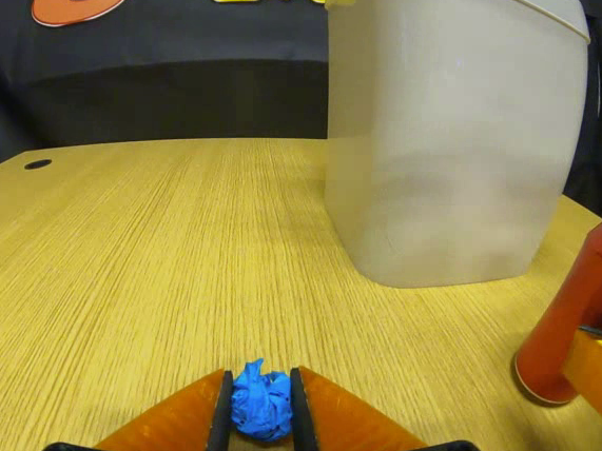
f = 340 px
From where the picture was taken, the crumpled paper near (x=263, y=402) is about 11 centimeters away.
The point at (x=50, y=203) has a depth from the camera of 30 centimeters.
Judging by eye, the point at (x=141, y=164) is 43 centimeters from the camera.
